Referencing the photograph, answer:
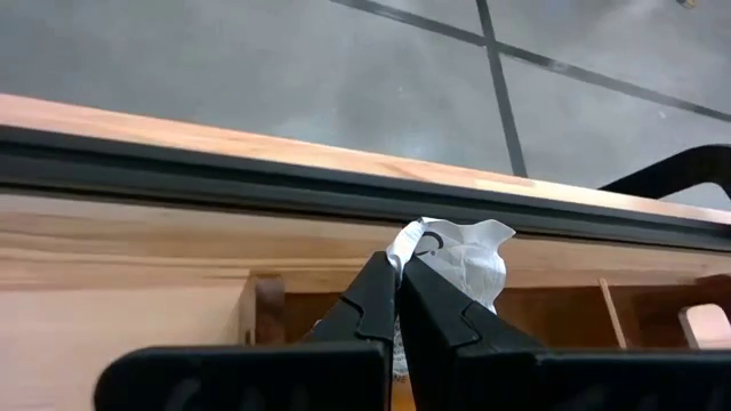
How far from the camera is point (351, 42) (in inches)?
55.72

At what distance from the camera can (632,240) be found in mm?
252

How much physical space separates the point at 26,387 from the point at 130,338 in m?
0.031

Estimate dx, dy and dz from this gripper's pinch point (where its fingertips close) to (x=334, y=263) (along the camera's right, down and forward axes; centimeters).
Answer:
(-2.7, 0.7, 7.0)

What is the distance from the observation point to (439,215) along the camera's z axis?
0.196 meters

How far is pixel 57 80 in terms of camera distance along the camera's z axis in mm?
972

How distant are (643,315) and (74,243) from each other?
295 mm

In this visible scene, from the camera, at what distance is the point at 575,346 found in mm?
180

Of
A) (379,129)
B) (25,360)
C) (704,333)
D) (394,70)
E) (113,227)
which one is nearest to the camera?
(25,360)

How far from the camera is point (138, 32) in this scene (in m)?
1.111

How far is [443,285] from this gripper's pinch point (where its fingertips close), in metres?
0.029

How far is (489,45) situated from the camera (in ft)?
5.743

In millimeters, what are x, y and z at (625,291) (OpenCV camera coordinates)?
(137, 44, 195)

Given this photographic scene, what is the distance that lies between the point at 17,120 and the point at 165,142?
5.1cm

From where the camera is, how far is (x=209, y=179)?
161 millimetres

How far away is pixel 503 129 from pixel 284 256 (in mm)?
1527

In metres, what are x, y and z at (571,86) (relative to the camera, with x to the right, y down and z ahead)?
(1.040, -0.626, 1.876)

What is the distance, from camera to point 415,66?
1493mm

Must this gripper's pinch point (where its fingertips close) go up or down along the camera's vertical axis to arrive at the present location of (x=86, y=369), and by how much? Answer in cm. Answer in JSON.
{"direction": "down", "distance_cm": 3.8}

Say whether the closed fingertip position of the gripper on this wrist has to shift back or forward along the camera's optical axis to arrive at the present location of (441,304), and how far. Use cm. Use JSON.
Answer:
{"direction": "back", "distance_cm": 3.7}

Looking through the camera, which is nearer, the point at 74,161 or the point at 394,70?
the point at 74,161

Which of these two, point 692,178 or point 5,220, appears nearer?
point 5,220

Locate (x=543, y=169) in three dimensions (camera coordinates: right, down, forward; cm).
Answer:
(72.4, -16.2, 152.4)

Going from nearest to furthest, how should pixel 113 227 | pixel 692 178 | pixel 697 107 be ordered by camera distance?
pixel 113 227
pixel 692 178
pixel 697 107

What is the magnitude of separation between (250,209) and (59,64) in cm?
119.5

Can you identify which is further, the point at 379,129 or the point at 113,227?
the point at 379,129

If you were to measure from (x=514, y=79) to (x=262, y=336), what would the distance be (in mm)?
1869
